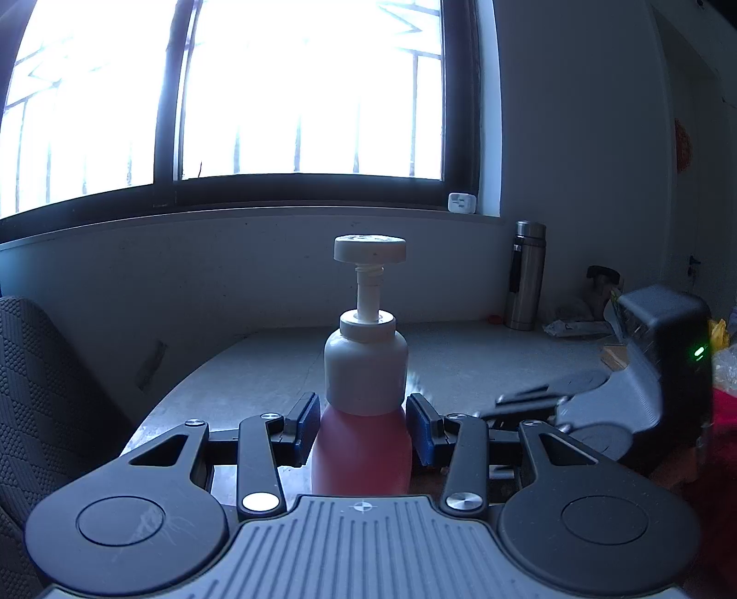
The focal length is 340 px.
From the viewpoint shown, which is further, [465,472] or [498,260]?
[498,260]

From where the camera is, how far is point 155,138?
790 millimetres

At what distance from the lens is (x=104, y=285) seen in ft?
2.359

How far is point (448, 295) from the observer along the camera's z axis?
3.072ft

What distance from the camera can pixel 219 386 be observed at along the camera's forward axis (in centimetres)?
55.5

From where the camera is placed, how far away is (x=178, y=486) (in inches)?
2.67

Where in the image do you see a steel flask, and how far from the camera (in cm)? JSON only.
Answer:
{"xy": [525, 277], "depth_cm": 90.0}

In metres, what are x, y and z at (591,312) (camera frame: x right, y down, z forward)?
(0.722, -0.051, 1.007)

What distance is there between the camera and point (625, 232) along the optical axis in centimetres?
105.9

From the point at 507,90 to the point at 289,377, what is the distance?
96.5 centimetres

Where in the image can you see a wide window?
(304, 87)

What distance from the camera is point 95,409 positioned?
0.775m

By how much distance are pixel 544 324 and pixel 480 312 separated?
0.191 metres

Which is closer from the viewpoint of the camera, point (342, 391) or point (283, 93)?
point (342, 391)

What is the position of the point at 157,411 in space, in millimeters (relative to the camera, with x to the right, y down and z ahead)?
(-319, 124, 454)

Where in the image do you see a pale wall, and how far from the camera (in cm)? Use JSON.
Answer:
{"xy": [231, 277], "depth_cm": 79.7}

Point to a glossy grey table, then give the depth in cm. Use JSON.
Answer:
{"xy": [483, 360], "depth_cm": 70.7}

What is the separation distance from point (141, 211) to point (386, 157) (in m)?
0.770

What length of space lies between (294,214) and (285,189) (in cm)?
24.0

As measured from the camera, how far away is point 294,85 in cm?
87.7

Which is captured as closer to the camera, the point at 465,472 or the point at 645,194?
the point at 465,472

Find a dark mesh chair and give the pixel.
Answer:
(41, 382)
